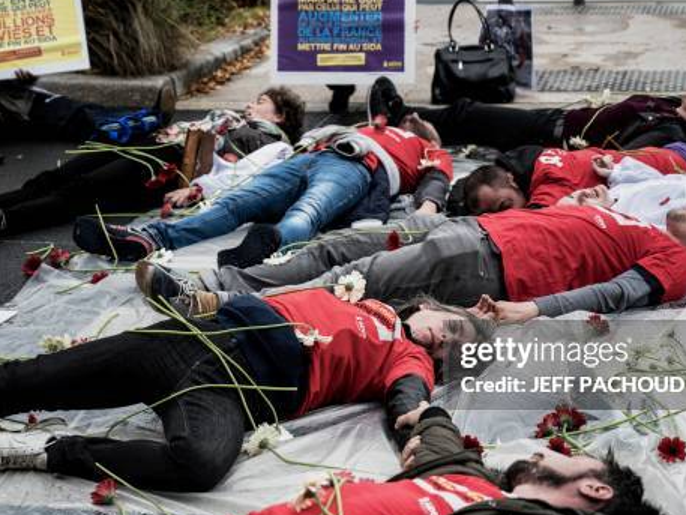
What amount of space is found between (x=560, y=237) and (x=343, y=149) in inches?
63.3

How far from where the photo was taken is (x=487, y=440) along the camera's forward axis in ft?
13.6

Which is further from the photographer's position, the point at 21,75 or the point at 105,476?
the point at 21,75

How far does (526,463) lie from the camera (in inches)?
133

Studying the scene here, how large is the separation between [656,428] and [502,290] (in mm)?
1047

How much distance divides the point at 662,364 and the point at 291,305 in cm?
149

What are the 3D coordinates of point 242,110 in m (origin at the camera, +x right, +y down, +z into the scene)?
(-0.76, -1.11, 8.66)

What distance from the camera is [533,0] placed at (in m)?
12.8

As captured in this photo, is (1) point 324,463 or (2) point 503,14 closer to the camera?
(1) point 324,463

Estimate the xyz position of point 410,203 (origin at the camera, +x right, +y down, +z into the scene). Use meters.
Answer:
(0.37, -0.30, 6.27)

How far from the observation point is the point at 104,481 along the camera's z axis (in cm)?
366

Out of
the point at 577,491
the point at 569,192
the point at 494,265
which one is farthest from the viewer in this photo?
the point at 569,192

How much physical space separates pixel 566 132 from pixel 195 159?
88.7 inches

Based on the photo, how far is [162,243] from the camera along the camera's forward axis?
19.2 ft

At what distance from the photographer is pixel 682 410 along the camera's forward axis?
4.18 meters

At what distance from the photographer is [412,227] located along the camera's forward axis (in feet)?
18.6

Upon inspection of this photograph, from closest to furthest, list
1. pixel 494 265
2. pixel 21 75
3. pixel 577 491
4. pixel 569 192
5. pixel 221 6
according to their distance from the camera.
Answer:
pixel 577 491 → pixel 494 265 → pixel 569 192 → pixel 21 75 → pixel 221 6

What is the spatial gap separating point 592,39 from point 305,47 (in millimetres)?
3355

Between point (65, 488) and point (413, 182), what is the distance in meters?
3.22

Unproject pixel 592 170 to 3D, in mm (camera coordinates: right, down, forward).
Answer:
(1321, -461, 6050)

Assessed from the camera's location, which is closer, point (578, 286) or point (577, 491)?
point (577, 491)

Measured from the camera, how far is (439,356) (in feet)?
14.5

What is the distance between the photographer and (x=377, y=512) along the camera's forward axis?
3128 mm
